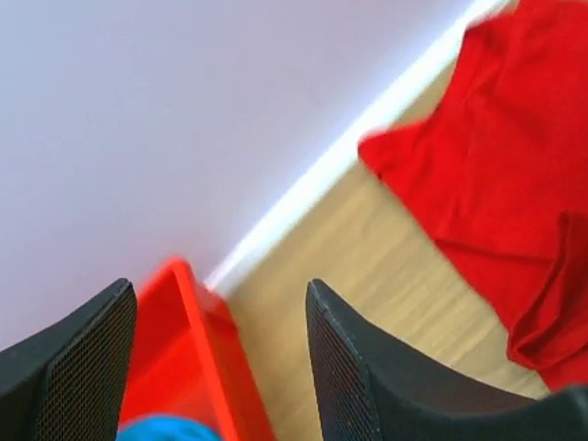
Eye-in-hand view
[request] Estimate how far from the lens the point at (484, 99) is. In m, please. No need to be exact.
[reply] Roughly 0.47 metres.
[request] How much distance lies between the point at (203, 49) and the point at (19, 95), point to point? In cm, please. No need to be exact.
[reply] 16 centimetres
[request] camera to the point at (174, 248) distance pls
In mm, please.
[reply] 575 millimetres.
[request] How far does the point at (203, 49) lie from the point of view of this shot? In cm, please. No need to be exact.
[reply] 46 centimetres.
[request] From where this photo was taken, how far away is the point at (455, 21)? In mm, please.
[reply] That's 544 millimetres.
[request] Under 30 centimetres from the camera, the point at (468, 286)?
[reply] No.
